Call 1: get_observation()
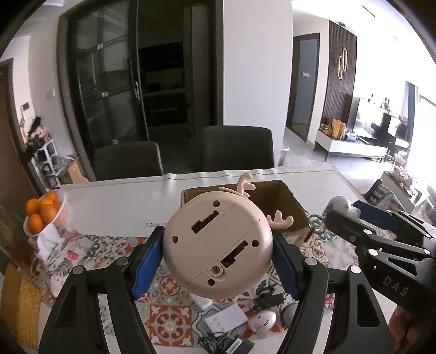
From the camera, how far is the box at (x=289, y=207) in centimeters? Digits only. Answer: 35.8
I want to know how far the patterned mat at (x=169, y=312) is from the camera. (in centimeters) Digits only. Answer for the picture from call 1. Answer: 27.3
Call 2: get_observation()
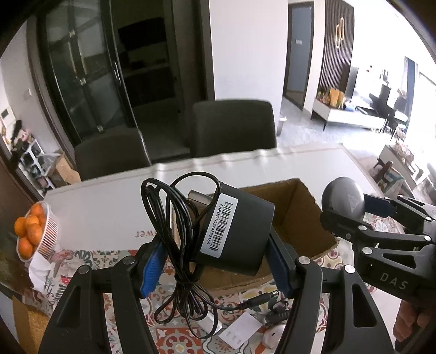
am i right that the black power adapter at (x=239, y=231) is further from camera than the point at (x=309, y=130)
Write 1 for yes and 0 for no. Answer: 0
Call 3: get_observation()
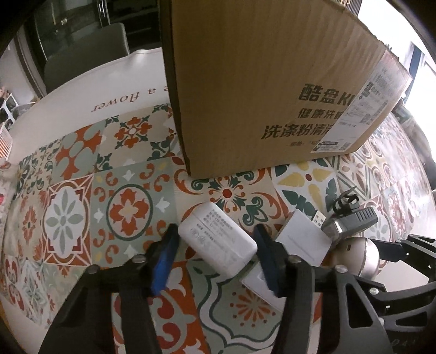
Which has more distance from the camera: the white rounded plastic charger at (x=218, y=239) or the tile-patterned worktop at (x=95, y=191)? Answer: tile-patterned worktop
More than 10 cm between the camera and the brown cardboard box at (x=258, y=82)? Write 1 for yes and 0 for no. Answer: 0
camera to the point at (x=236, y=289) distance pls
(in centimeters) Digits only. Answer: 11.4
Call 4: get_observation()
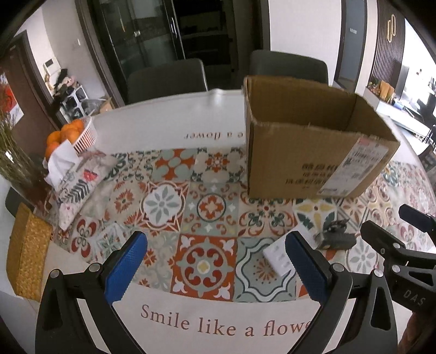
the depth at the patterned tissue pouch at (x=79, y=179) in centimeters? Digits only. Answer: 29.4
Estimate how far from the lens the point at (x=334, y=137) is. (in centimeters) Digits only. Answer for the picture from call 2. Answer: 195.5
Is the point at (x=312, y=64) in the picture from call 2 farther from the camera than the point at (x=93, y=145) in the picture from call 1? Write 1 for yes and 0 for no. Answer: 1
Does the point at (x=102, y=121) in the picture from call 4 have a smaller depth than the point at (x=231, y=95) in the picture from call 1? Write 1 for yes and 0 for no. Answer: 1
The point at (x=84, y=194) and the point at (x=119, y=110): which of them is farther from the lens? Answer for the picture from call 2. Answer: point at (x=119, y=110)
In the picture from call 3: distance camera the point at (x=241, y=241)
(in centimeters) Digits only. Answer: 8.8
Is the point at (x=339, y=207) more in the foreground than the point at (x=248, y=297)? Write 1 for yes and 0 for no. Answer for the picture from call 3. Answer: 0
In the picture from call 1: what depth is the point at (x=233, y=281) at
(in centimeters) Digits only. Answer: 8.2
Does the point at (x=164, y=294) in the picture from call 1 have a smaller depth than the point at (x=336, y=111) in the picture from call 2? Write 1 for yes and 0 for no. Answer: 1
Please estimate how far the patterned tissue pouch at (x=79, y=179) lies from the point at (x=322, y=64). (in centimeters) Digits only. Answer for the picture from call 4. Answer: 96.8
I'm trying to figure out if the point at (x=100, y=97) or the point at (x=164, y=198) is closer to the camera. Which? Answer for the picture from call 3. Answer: point at (x=164, y=198)
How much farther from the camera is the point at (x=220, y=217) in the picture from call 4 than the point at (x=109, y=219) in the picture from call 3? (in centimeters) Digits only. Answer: 13.6
